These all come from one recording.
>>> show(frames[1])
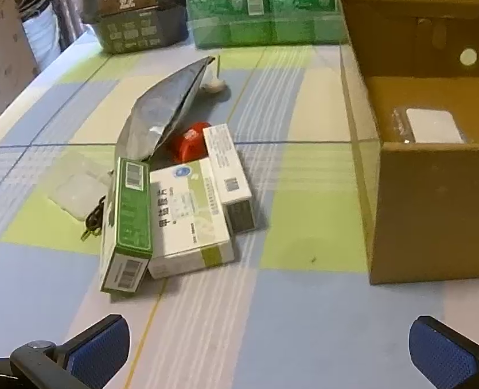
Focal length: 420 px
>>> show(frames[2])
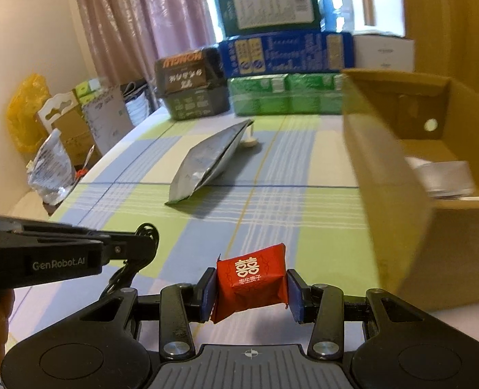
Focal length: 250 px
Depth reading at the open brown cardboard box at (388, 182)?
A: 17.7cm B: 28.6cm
A
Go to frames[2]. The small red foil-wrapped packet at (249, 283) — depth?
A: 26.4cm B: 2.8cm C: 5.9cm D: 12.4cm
D
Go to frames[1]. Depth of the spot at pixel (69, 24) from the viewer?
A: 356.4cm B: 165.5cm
B
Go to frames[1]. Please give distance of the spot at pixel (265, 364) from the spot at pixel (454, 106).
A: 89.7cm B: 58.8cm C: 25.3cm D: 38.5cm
D
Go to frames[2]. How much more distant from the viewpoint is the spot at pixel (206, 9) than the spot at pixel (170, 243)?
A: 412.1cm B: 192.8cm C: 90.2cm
C
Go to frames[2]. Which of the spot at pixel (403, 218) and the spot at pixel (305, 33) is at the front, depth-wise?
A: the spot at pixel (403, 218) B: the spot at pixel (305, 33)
A
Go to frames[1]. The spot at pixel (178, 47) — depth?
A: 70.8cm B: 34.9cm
A
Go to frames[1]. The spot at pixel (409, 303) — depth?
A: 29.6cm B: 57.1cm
A
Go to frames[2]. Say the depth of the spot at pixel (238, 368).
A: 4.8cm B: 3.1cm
A
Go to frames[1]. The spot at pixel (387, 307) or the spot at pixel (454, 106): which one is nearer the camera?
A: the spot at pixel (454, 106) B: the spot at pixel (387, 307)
B
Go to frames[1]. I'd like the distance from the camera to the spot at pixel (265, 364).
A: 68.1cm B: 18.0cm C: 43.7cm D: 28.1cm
D
